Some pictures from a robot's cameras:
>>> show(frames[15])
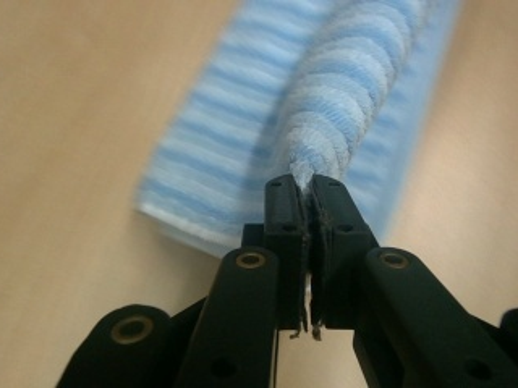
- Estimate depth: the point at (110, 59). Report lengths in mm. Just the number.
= 222
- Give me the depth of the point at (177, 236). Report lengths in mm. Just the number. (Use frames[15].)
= 191
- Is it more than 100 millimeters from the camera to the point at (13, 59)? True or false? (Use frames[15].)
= True
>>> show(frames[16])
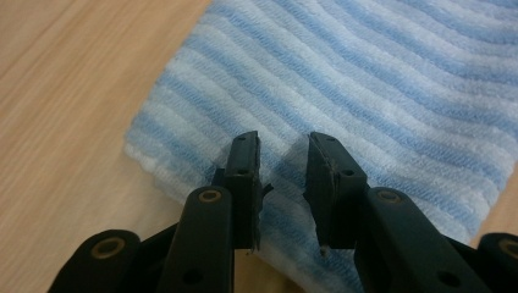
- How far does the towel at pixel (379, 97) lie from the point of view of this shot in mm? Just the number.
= 134
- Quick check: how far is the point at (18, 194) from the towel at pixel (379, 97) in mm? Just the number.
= 178
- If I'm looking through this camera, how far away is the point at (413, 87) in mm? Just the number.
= 135
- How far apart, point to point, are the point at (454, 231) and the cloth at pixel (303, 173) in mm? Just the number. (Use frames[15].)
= 110
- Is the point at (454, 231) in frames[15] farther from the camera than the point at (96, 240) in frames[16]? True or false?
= True
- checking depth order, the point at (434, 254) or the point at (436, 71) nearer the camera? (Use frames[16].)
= point at (434, 254)
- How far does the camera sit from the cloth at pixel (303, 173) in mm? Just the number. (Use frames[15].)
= 120
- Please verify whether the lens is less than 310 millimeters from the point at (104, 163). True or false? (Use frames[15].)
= True
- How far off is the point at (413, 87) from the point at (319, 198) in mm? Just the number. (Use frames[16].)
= 90
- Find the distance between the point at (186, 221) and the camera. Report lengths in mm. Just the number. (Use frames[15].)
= 186
